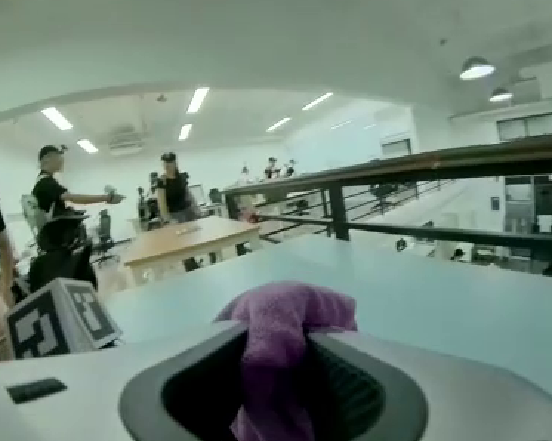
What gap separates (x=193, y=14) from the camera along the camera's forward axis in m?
1.73

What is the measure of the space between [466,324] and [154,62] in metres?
2.67

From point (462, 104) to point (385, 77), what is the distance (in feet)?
11.64

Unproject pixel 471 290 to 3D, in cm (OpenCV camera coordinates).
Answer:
(36.8, 13.8, 33.5)

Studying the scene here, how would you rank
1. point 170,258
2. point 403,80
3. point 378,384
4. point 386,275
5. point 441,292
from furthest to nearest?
point 403,80
point 170,258
point 386,275
point 441,292
point 378,384

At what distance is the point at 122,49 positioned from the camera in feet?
5.04

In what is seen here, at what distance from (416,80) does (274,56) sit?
3139 mm

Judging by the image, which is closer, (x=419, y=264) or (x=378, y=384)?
(x=378, y=384)

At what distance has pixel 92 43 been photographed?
1.38 metres

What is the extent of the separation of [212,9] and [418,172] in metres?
2.69

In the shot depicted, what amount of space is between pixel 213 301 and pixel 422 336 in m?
0.44

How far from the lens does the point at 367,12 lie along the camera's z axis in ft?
7.73

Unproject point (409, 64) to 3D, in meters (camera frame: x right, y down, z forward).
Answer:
(2.463, -2.840, 3.198)

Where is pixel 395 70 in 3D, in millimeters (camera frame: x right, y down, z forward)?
(2122, -2620, 3169)

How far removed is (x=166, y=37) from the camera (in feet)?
5.57

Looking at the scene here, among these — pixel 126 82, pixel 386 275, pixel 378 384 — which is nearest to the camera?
pixel 378 384

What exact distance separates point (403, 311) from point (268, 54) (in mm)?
2843

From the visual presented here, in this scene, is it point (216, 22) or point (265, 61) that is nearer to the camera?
point (216, 22)

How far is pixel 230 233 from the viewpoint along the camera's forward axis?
136.3 cm

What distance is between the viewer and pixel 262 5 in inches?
77.29

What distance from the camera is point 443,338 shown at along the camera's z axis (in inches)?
10.31

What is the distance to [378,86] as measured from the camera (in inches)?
125.51

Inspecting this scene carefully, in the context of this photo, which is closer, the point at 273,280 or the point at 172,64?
the point at 273,280
